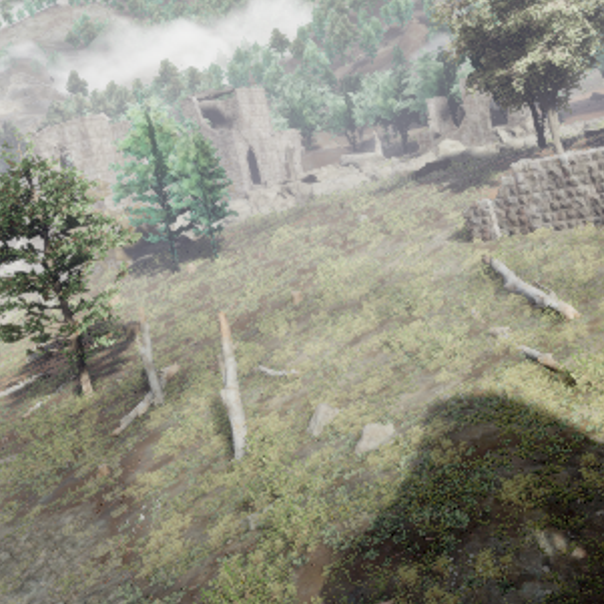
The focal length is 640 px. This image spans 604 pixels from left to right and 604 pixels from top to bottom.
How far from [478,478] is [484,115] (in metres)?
47.7

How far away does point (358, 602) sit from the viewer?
10720 millimetres

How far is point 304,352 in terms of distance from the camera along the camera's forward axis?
22654 mm

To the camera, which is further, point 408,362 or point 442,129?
point 442,129

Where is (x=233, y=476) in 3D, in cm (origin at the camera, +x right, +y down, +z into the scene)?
(-145, 399, 1716)

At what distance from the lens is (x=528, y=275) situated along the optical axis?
2077 cm

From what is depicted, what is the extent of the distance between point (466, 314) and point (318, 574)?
1103cm

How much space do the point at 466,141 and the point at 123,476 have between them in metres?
43.9

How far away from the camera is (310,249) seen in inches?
1310

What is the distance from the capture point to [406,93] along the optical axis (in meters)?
70.3

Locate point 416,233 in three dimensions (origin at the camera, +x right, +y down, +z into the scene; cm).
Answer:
(547, -327, 2992)

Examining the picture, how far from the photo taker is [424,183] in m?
38.1

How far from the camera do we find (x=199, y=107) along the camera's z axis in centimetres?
6678

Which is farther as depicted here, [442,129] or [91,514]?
[442,129]

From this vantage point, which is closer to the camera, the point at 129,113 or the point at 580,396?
the point at 580,396

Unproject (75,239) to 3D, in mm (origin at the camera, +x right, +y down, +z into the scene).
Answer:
(-8018, -2514, 25127)

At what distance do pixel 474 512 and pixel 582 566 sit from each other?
2011mm

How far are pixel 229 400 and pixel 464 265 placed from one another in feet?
35.4

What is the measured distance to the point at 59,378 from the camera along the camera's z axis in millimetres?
30912

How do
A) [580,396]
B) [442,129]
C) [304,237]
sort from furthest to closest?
[442,129], [304,237], [580,396]

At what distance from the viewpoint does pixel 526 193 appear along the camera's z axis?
23901 mm

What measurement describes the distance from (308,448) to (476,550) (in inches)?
257

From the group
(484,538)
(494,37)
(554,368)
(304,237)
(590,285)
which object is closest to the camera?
(484,538)
